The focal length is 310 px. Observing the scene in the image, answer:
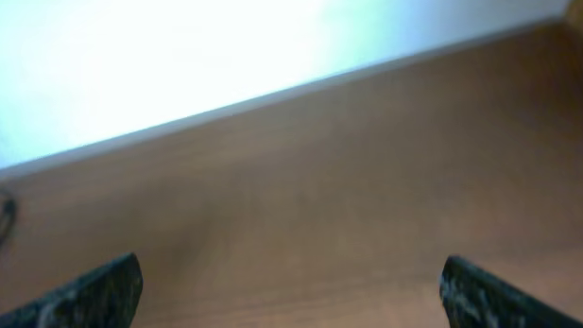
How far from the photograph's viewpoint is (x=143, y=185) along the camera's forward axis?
57.7 centimetres

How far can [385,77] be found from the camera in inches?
23.82

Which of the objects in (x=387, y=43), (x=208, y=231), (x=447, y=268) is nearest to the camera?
(x=447, y=268)

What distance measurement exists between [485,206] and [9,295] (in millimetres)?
749

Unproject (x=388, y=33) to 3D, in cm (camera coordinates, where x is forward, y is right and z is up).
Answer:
(57.2, 18.2, 24.4)

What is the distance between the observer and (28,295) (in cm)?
49.1

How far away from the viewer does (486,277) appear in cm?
7.6

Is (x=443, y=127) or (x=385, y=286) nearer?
(x=385, y=286)

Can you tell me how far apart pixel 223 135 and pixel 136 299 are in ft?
1.742

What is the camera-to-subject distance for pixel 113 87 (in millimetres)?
564

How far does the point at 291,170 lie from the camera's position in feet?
1.718

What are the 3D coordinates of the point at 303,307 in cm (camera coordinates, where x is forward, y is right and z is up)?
(39.2, 1.6, -18.4)

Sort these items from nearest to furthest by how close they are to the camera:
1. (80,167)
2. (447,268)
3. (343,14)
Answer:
(447,268) < (343,14) < (80,167)

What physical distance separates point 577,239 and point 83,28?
748 millimetres

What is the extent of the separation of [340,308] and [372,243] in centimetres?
9.6

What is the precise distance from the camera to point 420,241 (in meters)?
0.409

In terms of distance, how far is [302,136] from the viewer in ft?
1.848

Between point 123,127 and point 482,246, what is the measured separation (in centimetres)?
67.2

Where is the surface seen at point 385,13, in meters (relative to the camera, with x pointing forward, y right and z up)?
(0.540, 0.165, 0.266)

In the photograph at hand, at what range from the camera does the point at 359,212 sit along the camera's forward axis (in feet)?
1.485

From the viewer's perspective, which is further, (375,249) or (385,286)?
(375,249)

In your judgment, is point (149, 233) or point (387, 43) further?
point (387, 43)

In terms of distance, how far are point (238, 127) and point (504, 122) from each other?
46.4 cm
